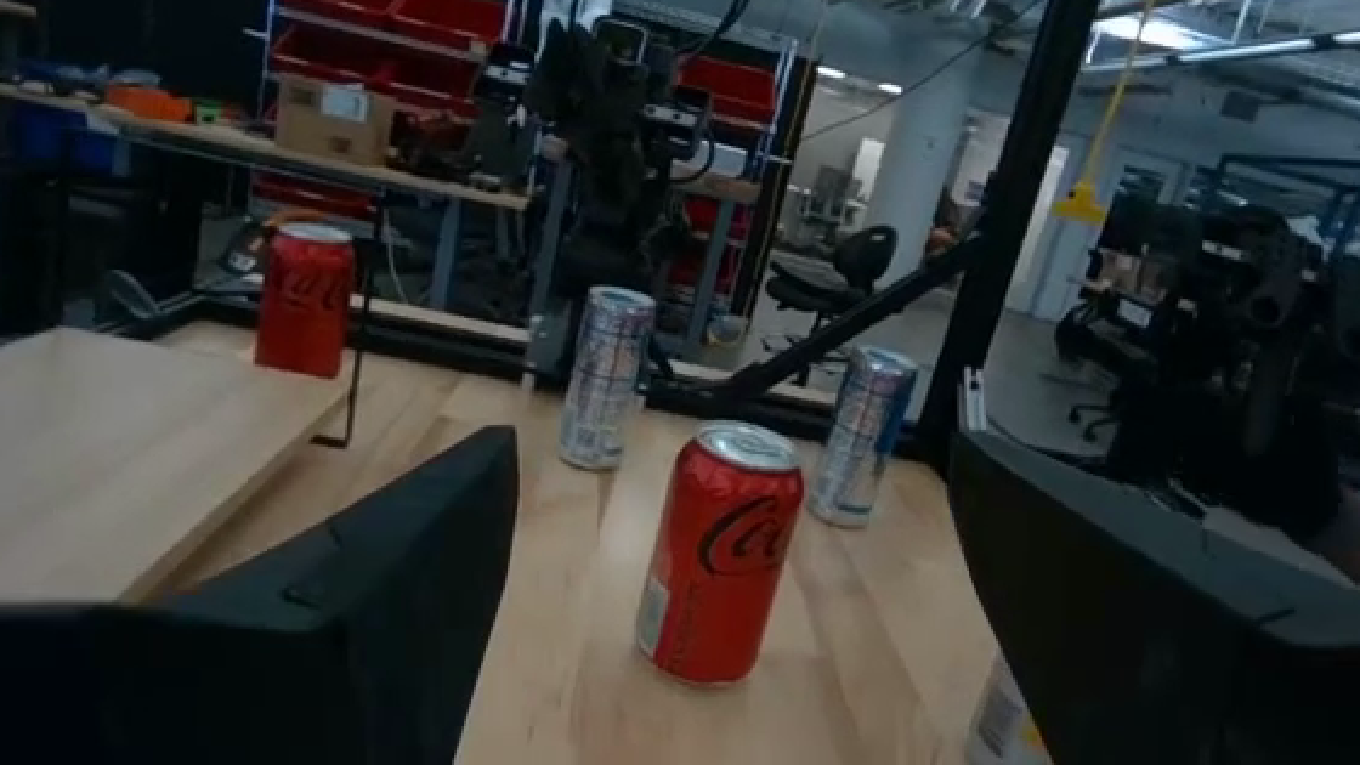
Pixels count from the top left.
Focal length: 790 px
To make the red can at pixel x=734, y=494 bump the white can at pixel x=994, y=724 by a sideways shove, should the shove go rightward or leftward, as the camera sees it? rightward
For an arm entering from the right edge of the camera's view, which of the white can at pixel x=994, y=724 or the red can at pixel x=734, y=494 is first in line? the white can
